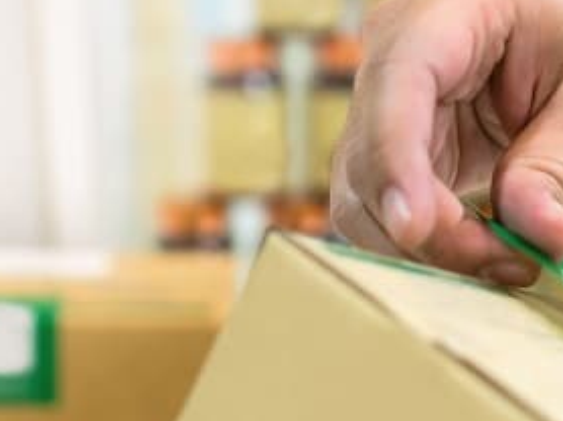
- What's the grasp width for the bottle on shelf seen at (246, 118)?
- About 0.05 meters
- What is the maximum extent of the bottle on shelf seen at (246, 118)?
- About 0.10 meters
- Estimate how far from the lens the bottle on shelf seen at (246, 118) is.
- About 1.57 meters
